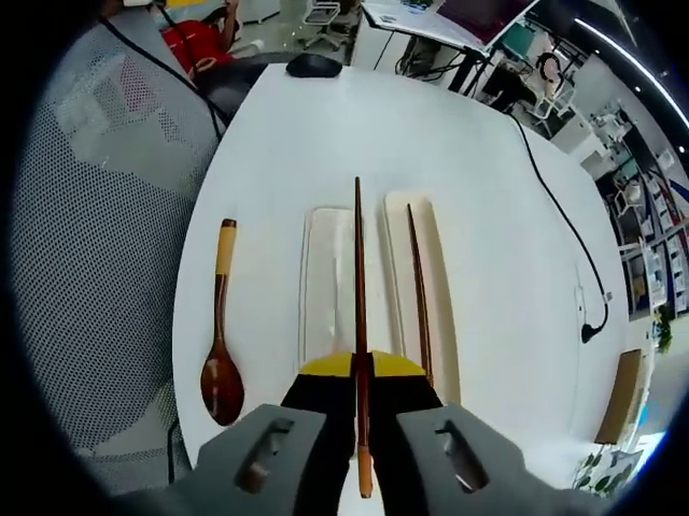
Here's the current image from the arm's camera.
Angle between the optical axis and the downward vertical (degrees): 20
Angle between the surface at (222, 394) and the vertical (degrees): 76
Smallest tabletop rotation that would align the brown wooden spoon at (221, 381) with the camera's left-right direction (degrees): 88
